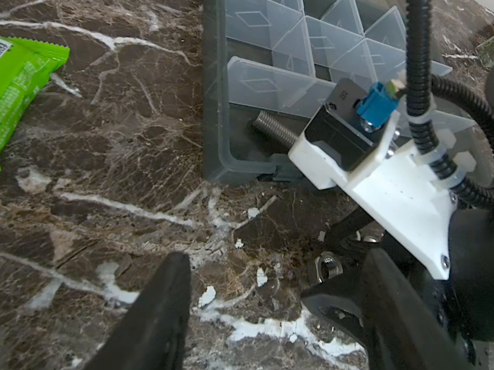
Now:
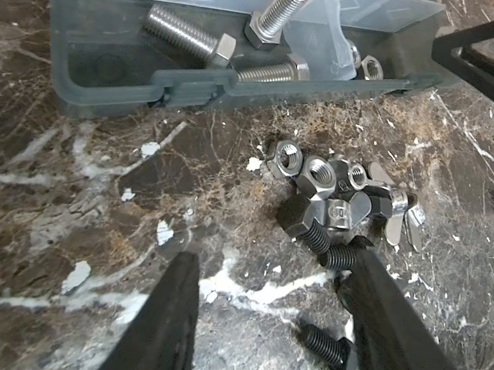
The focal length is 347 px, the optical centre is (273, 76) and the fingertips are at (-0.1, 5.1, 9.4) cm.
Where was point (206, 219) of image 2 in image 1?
[290, 273]
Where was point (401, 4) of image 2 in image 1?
[438, 118]
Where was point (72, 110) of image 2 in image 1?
[215, 176]
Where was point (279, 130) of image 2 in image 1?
[342, 212]
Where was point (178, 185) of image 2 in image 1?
[271, 243]
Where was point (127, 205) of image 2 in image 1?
[238, 251]
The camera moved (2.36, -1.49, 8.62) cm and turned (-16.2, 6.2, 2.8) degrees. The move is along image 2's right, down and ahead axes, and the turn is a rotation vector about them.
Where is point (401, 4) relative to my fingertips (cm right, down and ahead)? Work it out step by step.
Same point in image 1: (438, 118)
Lens distortion: small
Corrected for the turn = (438, 118) rotated by (16.2, -6.2, -2.8) degrees = (395, 12)
Shift in y = 12 − 4 = 8 px, too small to triangulate
Estimated depth ≈ 28.0 cm
Right of the camera ≈ 10.3 cm
Down from the camera ≈ -5.4 cm
Offset = (right, down, depth) − fingertips = (10.3, -5.4, 28.0) − (-0.1, 5.1, 9.4) = (10.4, -10.5, 18.6) cm
Would the fingertips close on that exact spot? no
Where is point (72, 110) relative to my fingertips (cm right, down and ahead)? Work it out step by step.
Same point in image 1: (215, 176)
Lens distortion: small
Corrected for the turn = (215, 176) rotated by (16.2, -6.2, -2.8) degrees = (181, 80)
Shift in x = 181 − 72 = 109 px
Pixels from centre = 181 − 273 = -92 px
Depth = (focal length × move right − pixels from centre × move ahead) / shift = (347 × 2.36 − (-92) × 8.62) / 109 = (818.92 − (-793.04)) / 109 = 1611.96 / 109 = 14.8 cm
Right of the camera = (x − centre x) × depth / focal length = (72 − 273) × 14.8 / 347 = -8.6 cm
Down from the camera = (y − centre y) × depth / focal length = (110 − 76) × 14.8 / 347 = 1.5 cm
Offset = (right, down, depth) − fingertips = (-8.6, 1.5, 14.8) − (-0.1, 5.1, 9.4) = (-8.5, -3.6, 5.4) cm
Would the fingertips close on that exact spot? no
